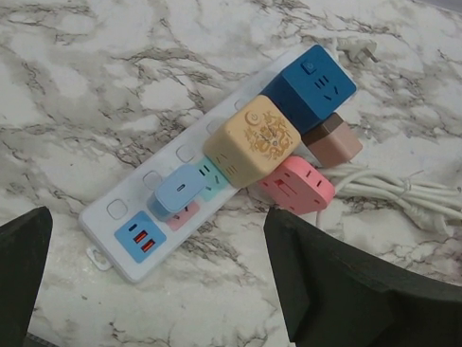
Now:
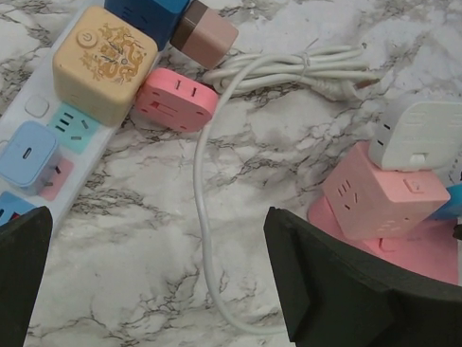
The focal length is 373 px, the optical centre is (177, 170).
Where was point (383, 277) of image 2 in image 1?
on the gripper
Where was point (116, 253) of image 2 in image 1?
[204, 294]
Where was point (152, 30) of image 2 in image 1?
[293, 125]
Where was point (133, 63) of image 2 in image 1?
[280, 147]
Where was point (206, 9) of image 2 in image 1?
[342, 122]
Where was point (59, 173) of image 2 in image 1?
[186, 211]
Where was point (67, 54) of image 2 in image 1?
[235, 125]
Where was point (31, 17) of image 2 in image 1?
[194, 84]
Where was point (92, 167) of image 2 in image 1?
[210, 215]
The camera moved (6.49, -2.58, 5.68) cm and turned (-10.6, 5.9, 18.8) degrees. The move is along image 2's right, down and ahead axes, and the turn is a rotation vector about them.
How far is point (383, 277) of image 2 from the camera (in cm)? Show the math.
Match in image 1: it moves with the camera, so can't triangulate
Depth by eye ≈ 8.0 cm
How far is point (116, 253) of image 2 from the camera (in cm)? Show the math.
Match in image 1: (204, 294)
Lens distortion: small
Corrected for the turn = (204, 294) rotated by (10.6, -5.9, -18.8) degrees = (192, 213)
Disparity in x = 192 − 116 = 76 px
Pixels from centre = 192 − 177 = 15 px
Depth = (focal length × move right − pixels from centre × move ahead) / disparity = (373 × 6.49 − 15 × 5.68) / 76 = (2420.77 − 85.2) / 76 = 2335.57 / 76 = 30.7 cm
